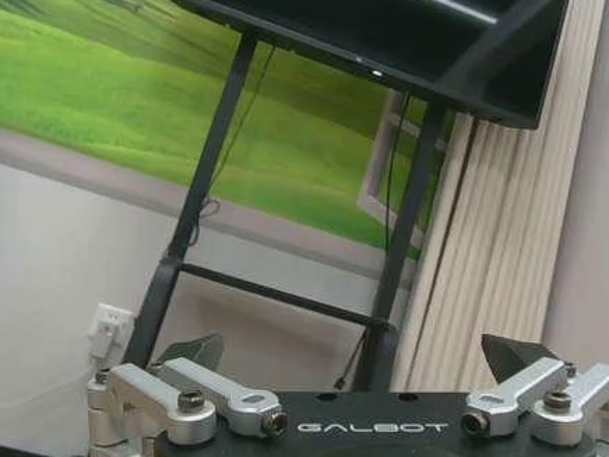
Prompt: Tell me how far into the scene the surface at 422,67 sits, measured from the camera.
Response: 4.2 ft

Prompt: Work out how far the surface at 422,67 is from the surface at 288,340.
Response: 2.5 ft

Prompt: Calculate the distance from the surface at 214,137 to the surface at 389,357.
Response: 2.1 ft

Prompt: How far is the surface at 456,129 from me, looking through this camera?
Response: 4.8 ft

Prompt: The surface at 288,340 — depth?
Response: 4.6 ft

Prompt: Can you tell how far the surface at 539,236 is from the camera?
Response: 4.6 ft

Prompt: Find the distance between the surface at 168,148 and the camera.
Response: 4.6 ft

